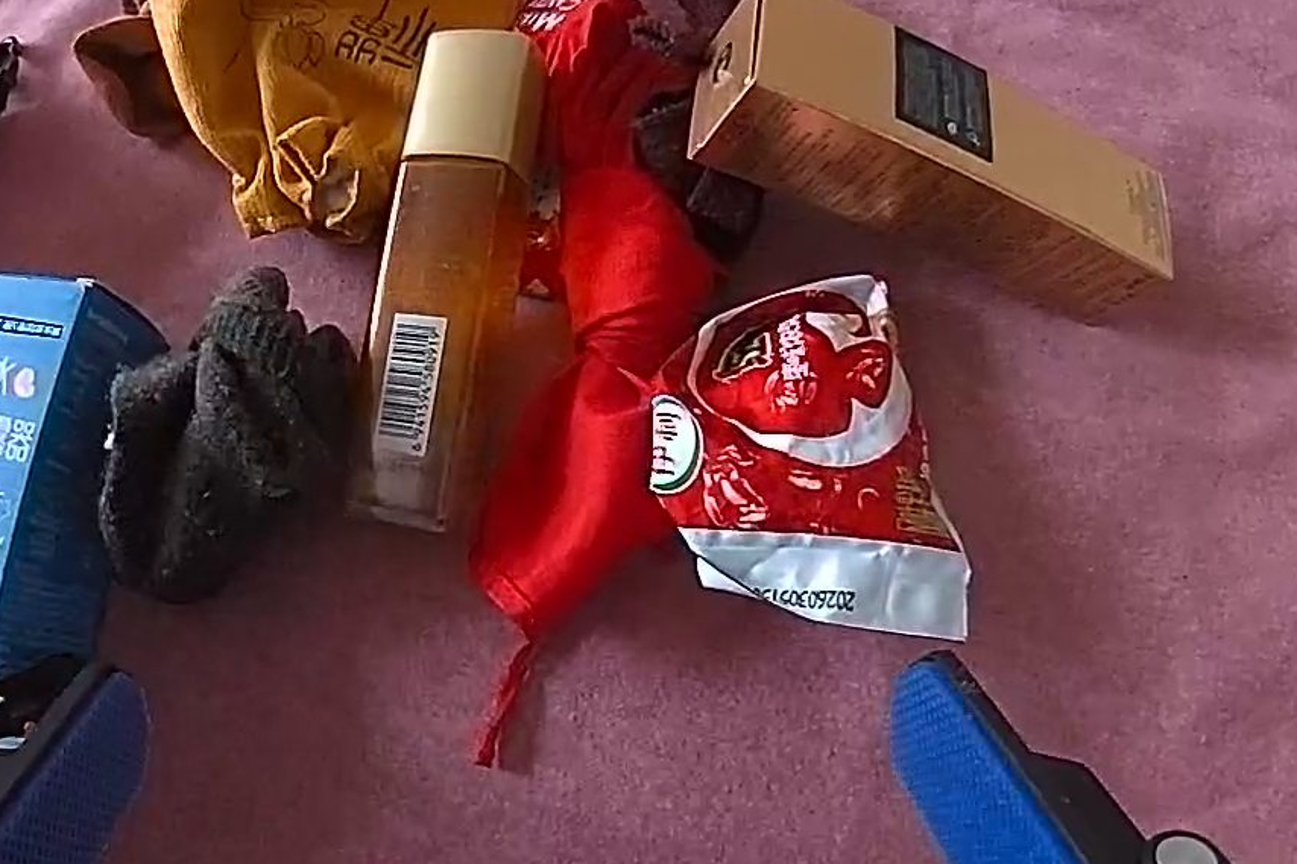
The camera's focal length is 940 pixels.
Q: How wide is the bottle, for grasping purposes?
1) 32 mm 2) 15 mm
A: 1
